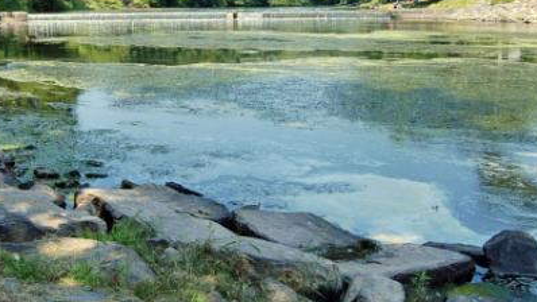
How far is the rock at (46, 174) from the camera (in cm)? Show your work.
Edges: (33, 173), (59, 174)
Real size ~ 35.1 cm
Size in the image = sqrt((59 - 33)**2 + (174 - 173)**2) = 26 px
Focal length ~ 680 px
Distance from the camera = focal length * real size / size in the image = 680 * 35.1 / 26 = 918.0 cm
